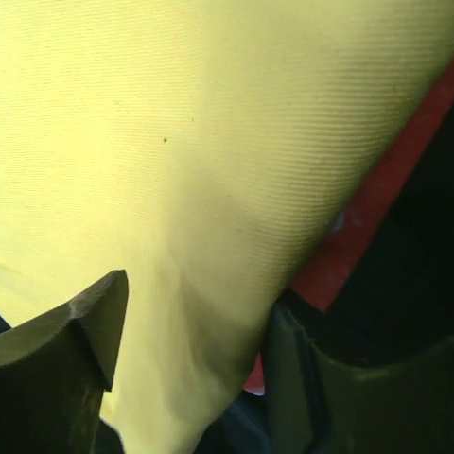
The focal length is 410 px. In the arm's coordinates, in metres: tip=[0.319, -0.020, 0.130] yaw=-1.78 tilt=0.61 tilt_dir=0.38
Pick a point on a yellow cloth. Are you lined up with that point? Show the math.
Yellow cloth: pixel (144, 136)
Where the gripper would land if lowered vertically: (189, 279)
Gap right in the image ~ -0.025 m
Gap up in the image ~ 0.048 m
Image right, in the arm's axes = (cos(yaw), sin(yaw)) = (cos(-1.78), sin(-1.78)) = (-0.208, -0.978)
Image up, in the arm's axes = (-sin(yaw), cos(yaw)) = (0.978, -0.208)
Move = gap right * image right + gap up * image up = -0.025 * (-0.208, -0.978) + 0.048 * (0.978, -0.208) = (0.052, 0.014) m
New position = tip + move = (0.319, -0.020) + (0.052, 0.014) = (0.371, -0.006) m
Distance to move = sqrt(0.052**2 + 0.014**2) = 0.054 m
Lined up (within 0.02 m)? 0.054 >= 0.02, so no
